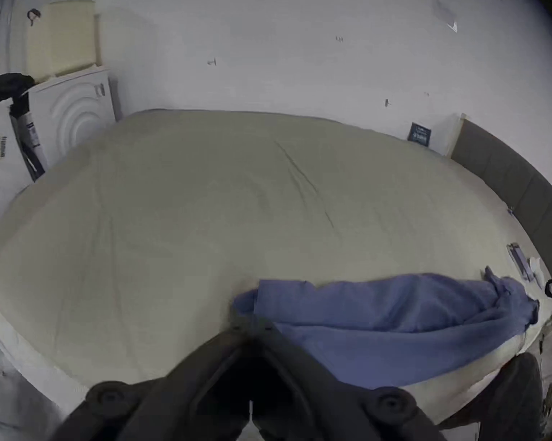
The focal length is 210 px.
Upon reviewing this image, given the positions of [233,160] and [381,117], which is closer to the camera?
[233,160]

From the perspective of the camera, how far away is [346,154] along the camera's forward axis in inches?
23.53

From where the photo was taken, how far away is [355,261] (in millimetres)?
282

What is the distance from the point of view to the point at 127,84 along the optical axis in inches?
32.69

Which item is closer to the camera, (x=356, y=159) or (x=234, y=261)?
(x=234, y=261)

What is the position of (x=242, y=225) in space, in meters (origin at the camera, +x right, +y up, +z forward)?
(-0.051, -0.008, 0.303)

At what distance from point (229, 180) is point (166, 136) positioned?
36.5 centimetres

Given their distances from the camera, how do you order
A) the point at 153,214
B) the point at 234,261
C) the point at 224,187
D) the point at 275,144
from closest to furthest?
1. the point at 234,261
2. the point at 153,214
3. the point at 224,187
4. the point at 275,144

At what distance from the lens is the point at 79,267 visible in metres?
0.197

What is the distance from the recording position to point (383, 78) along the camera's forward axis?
0.870 metres

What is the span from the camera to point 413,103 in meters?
0.939

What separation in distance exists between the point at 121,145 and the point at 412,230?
2.697ft

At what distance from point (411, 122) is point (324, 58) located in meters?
0.649

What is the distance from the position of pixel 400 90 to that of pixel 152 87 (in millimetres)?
1420

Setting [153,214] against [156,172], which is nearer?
[153,214]

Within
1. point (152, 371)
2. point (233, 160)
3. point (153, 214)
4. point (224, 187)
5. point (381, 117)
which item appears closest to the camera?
point (152, 371)

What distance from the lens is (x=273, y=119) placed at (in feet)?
2.768

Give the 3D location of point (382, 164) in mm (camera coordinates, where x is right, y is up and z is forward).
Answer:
(341, 178, 588)

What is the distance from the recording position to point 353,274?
0.867 feet

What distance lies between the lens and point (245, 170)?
428mm

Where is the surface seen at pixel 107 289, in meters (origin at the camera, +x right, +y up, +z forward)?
(-0.211, -0.086, 0.189)

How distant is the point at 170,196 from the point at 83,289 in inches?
8.53

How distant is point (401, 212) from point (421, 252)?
109mm
